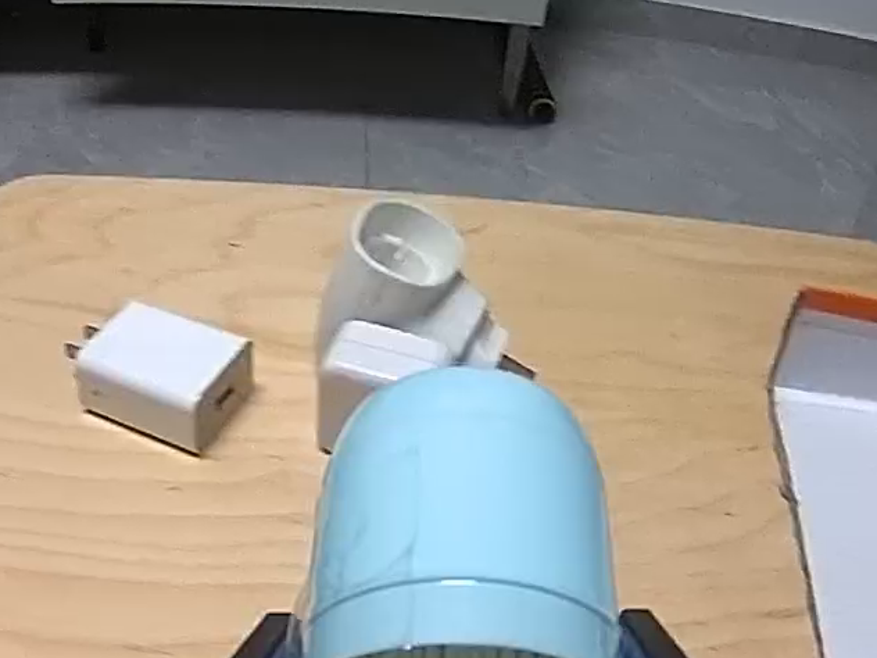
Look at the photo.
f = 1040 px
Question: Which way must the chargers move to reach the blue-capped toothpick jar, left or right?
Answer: right

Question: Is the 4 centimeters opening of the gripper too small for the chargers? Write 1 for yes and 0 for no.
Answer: 1

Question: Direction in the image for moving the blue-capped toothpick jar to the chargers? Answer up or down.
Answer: up

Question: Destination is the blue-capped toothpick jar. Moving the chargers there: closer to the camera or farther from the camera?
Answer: closer

